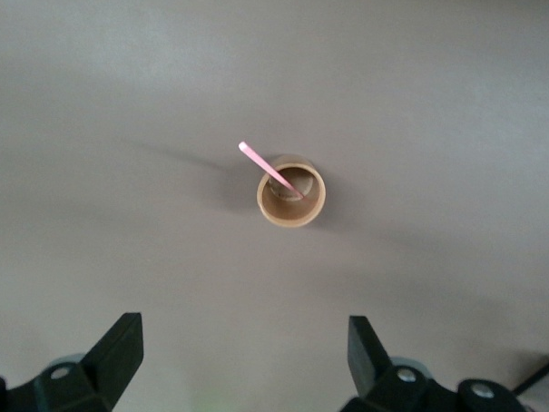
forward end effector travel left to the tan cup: 33.1 cm
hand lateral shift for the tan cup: 2.9 cm to the right
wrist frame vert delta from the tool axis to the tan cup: 0.5 cm up
